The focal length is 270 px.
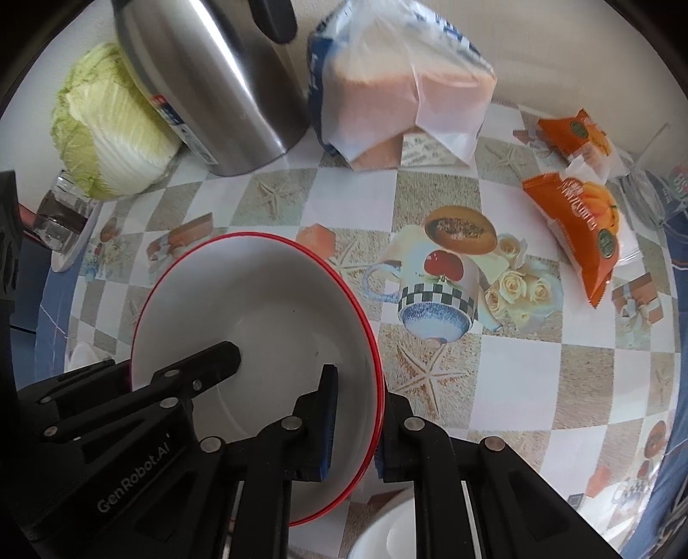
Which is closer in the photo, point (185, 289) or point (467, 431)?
point (185, 289)

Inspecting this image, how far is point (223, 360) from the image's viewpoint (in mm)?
124

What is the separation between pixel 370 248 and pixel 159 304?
133 millimetres

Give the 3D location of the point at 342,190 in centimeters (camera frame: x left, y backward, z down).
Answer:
(0.4, -19.0, -8.7)

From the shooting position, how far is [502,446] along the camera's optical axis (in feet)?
0.200

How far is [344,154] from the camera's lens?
0.161 metres

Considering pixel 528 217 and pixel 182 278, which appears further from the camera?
pixel 528 217

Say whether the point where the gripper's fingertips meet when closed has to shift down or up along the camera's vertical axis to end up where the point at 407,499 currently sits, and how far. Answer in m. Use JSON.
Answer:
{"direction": "down", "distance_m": 0.049}

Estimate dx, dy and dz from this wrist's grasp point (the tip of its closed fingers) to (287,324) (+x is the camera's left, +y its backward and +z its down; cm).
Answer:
(3.4, -1.0, -2.5)

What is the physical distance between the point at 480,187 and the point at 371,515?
9.90 inches

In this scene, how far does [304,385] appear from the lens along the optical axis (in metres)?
0.134

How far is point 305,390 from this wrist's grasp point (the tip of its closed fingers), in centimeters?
2.6

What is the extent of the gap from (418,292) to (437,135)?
0.342 feet

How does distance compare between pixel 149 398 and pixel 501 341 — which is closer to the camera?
pixel 149 398

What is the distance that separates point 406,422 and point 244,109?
23.0cm

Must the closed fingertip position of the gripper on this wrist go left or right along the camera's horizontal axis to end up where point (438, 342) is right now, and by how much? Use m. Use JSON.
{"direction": "right", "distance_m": 0.054}

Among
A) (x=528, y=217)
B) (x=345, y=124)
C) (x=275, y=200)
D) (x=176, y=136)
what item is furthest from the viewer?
(x=176, y=136)

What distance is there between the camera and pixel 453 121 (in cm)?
12.6

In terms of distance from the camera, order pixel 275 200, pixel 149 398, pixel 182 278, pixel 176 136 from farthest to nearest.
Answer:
pixel 176 136 → pixel 275 200 → pixel 182 278 → pixel 149 398

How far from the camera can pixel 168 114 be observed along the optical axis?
133 millimetres

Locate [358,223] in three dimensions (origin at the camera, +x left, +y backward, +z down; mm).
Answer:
(-7, -181, -56)

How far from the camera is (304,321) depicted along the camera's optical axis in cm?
13.7

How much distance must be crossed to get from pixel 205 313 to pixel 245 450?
0.266 feet

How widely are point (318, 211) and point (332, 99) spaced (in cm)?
8.7

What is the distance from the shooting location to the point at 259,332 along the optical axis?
14.1 centimetres

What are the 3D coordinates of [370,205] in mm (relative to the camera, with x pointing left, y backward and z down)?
(-16, -183, -71)

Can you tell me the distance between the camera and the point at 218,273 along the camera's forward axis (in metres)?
0.111
